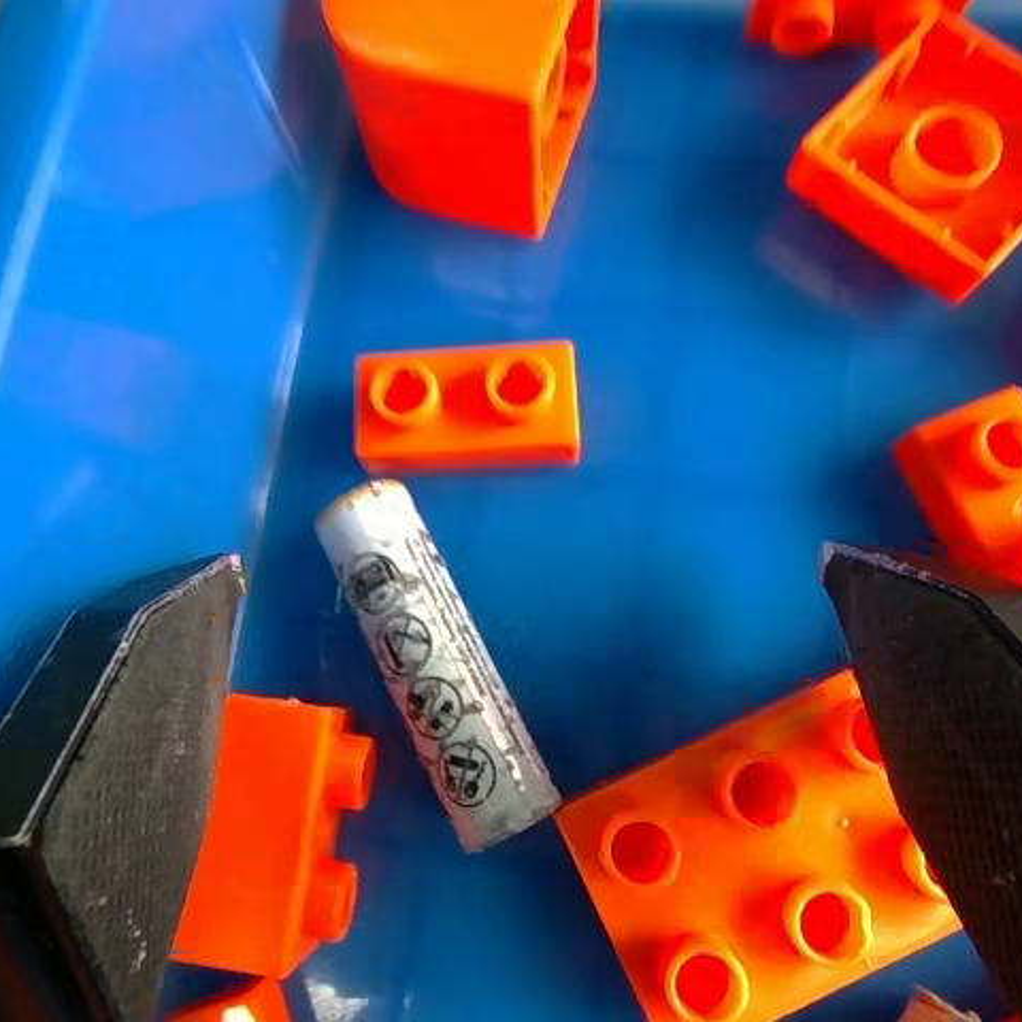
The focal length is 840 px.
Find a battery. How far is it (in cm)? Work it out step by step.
Pixel: (435, 667)
Endpoints: (351, 492), (517, 833)
Apparent span = √((517 − 351)² + (833 − 492)²) = 379 px
Actual span ≈ 5.0 cm
Distance = focal length × actual span / apparent span = 840 × 5.0 / 379 = 11.1 cm
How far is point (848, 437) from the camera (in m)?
0.12
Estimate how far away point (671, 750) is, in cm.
11.5
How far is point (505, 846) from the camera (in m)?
0.11
